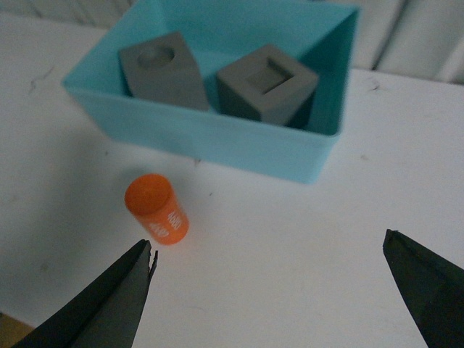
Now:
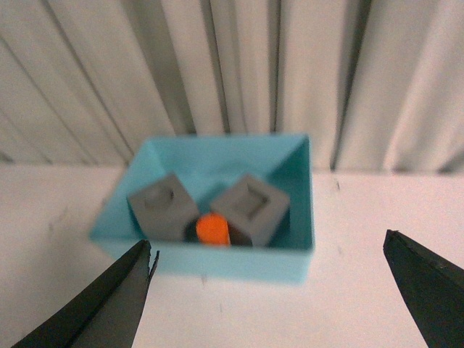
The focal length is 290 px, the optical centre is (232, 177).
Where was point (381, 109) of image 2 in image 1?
out of view
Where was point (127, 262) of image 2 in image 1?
on the gripper
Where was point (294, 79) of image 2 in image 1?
out of view
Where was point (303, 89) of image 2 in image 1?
out of view
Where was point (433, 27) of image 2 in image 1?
out of view
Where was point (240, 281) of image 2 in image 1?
[238, 170]
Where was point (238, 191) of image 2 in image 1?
[256, 60]
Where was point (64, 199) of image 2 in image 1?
[51, 57]
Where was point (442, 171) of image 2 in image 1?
out of view
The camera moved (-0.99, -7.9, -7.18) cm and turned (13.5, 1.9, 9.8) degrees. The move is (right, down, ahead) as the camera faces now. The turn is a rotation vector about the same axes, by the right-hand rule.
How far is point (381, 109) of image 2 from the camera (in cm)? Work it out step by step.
In image 1: out of view, so can't triangulate
Estimated depth ≈ 43.4 cm
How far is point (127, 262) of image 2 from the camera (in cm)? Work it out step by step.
In image 1: it moves with the camera, so can't triangulate
Estimated depth ≈ 8.6 cm
